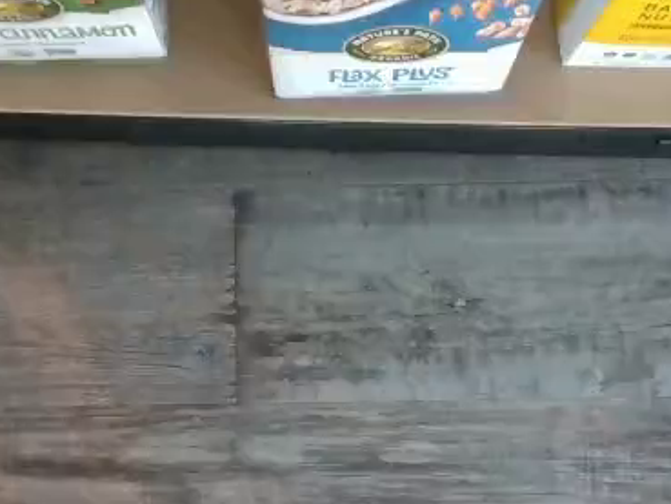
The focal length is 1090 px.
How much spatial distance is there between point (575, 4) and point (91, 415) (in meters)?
0.36

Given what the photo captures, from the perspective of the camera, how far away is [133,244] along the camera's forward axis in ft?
2.20

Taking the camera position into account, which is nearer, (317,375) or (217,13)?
(217,13)

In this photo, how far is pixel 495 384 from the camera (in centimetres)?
66.0

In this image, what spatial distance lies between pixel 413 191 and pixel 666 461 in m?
0.22

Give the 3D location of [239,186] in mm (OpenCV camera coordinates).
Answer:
(-59, -40, 676)

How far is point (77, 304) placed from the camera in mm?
666

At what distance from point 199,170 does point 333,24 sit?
0.670 feet

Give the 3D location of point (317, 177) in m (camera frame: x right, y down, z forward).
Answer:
(-0.011, -0.046, 0.677)

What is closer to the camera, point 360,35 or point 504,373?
point 360,35

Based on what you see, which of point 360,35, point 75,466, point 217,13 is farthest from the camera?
point 75,466

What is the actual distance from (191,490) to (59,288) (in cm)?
14.6

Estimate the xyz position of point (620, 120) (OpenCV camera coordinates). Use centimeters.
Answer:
(15.8, -7.2, 60.8)

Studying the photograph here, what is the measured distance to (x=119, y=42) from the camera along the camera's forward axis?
57.3cm

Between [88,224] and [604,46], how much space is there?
320 mm

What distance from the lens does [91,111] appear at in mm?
603

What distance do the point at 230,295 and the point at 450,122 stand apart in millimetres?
171

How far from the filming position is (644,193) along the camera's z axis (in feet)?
2.22

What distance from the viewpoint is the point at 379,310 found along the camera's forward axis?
0.67 meters

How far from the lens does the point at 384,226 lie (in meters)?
0.67

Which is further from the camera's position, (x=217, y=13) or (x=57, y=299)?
(x=57, y=299)

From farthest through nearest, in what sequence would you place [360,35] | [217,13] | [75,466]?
[75,466], [217,13], [360,35]

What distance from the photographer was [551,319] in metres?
0.67
